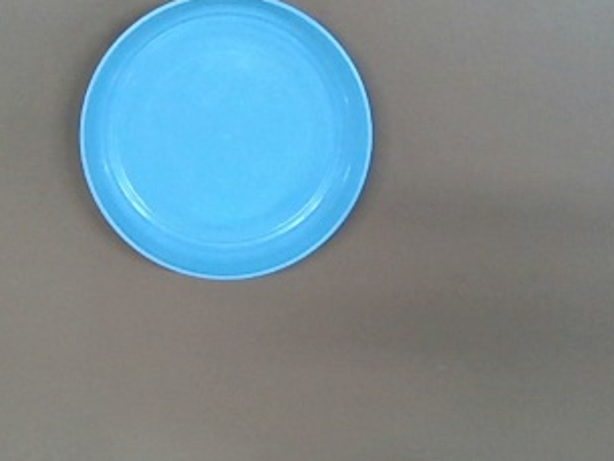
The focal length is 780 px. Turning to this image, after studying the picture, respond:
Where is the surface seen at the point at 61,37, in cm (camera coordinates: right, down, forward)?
(-16.6, -13.1, 51.2)

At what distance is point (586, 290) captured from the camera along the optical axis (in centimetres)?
61.2

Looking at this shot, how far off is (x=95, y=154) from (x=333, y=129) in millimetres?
165

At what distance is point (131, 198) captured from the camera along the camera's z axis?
21.23 inches

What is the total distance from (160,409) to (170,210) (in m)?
0.161

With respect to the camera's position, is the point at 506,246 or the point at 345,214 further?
the point at 506,246

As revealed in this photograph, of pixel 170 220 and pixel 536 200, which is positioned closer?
pixel 170 220

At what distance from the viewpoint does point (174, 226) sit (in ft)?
1.804

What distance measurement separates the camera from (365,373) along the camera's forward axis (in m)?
0.609

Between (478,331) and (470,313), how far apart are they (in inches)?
0.66

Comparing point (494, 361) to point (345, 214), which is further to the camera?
point (494, 361)

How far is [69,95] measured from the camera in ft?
1.719

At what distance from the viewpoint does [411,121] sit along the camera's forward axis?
55.9cm

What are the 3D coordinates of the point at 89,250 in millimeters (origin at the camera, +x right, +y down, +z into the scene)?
(-157, 14, 556)

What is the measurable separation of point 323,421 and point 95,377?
17.9cm

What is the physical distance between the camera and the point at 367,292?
591 mm

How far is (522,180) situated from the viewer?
1.907ft

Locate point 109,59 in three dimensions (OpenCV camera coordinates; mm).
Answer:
(-130, -112, 501)

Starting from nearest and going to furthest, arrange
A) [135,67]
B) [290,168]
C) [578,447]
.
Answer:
[135,67] < [290,168] < [578,447]

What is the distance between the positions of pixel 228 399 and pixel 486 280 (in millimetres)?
216

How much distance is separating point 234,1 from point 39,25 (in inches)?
5.22

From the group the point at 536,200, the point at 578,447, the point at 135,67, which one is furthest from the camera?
the point at 578,447

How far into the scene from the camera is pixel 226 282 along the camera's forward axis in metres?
0.575
